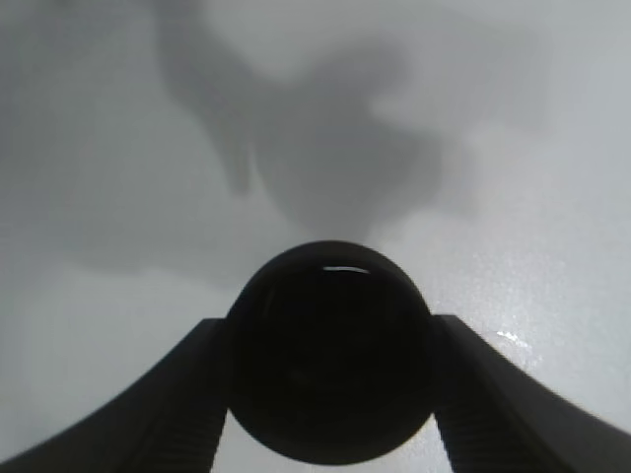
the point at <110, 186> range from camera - 186 mm
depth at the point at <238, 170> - 184 mm
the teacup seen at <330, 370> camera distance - 125 mm
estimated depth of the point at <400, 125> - 180 mm
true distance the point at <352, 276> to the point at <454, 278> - 80 mm
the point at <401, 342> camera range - 124 mm
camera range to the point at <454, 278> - 188 mm
